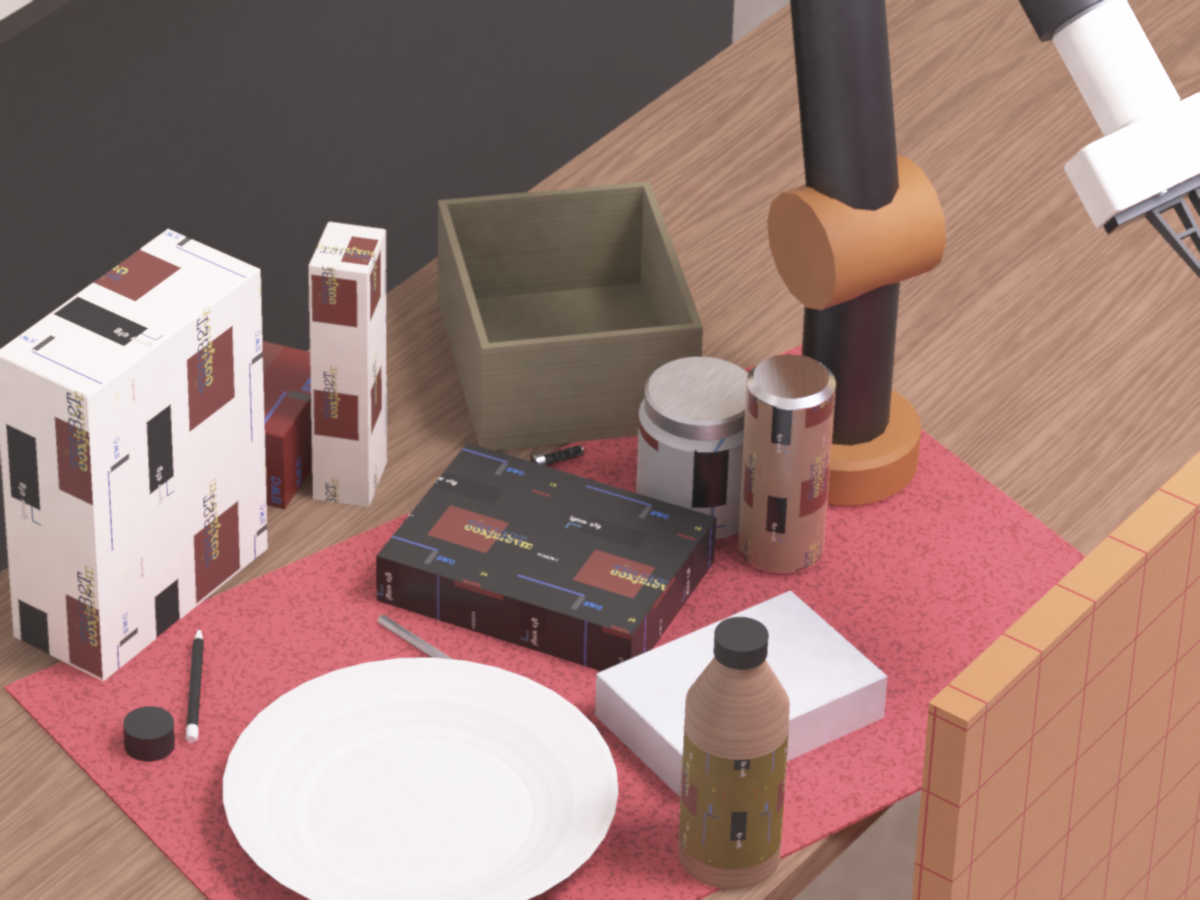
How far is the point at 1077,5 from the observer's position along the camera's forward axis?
95.92 inches

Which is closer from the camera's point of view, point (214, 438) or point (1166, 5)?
point (214, 438)

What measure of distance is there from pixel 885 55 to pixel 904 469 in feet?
0.922

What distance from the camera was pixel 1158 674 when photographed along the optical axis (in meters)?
2.131

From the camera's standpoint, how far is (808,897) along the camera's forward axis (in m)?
3.540

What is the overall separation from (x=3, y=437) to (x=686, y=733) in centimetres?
43.8

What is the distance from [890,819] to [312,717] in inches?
41.40

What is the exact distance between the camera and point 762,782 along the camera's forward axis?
2.523 metres

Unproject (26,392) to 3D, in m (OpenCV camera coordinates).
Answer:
(-0.326, -0.033, 2.599)

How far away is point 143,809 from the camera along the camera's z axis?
2608mm

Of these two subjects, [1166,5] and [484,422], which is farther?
[1166,5]

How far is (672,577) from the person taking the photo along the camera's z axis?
107.43 inches

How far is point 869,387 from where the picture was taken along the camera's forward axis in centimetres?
281.5

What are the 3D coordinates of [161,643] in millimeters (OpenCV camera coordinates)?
(-261, 115, 2725)

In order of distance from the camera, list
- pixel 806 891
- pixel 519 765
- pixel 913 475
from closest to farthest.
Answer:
pixel 519 765
pixel 913 475
pixel 806 891

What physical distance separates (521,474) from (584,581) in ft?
0.361

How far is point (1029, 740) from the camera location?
6.661 ft
